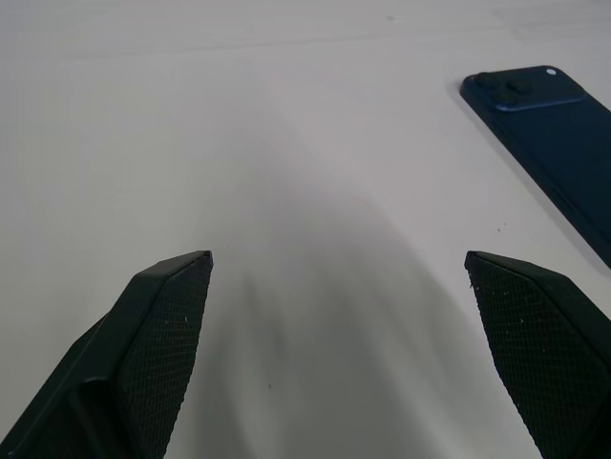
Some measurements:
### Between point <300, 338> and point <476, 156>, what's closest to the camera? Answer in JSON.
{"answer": "point <300, 338>"}

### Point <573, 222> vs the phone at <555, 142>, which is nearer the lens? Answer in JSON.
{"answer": "point <573, 222>"}

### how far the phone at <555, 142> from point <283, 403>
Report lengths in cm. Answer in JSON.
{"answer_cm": 19}

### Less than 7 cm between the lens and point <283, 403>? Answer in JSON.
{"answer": false}

